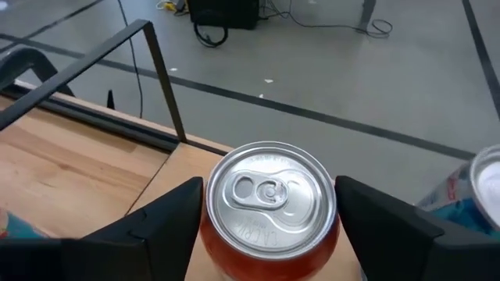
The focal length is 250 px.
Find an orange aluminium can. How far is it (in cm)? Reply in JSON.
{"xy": [269, 226], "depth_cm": 9.8}
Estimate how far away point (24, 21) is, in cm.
241.1
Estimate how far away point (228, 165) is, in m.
0.11
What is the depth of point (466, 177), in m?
0.10
